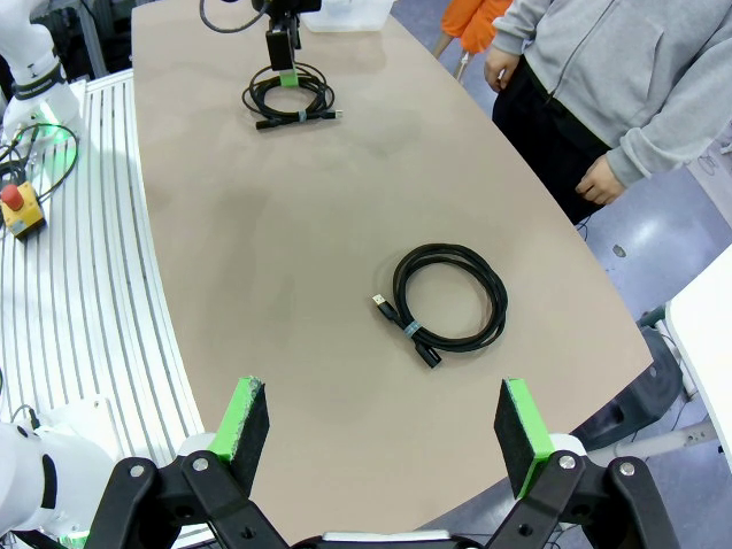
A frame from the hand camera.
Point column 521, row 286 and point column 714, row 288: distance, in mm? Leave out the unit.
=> 511
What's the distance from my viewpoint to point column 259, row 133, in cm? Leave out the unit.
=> 60.4
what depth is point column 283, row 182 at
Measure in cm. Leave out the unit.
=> 56.4
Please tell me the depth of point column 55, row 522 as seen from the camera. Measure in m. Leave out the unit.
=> 0.314
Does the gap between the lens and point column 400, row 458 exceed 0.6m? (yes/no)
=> No.
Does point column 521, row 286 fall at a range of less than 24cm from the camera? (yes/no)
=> No.
